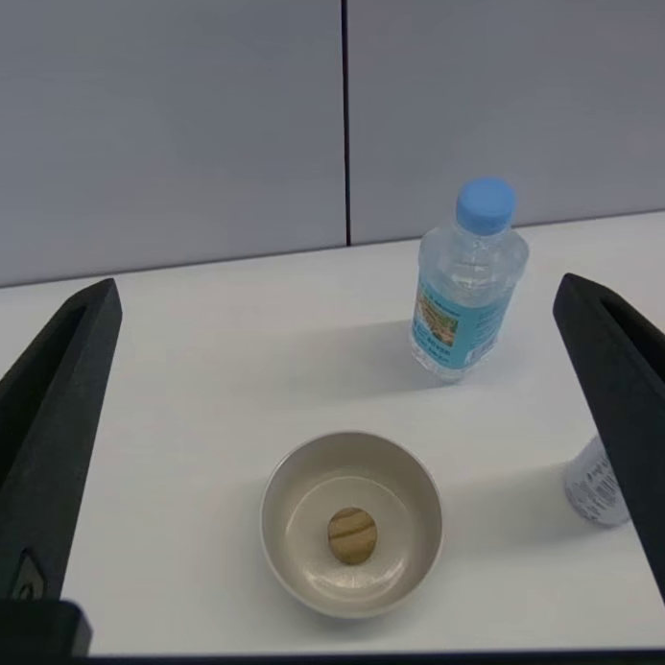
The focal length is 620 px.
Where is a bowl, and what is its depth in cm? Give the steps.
Location: (404, 553)
Edges: (351, 432), (351, 617)
Size in the image = 617 − 432 = 185 px
Real size ≈ 11.7 cm
Distance = focal length × real size / size in the image = 620 × 11.7 / 185 = 39.2 cm
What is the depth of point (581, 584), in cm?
40.2
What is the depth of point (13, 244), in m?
0.546
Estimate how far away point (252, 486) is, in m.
0.461
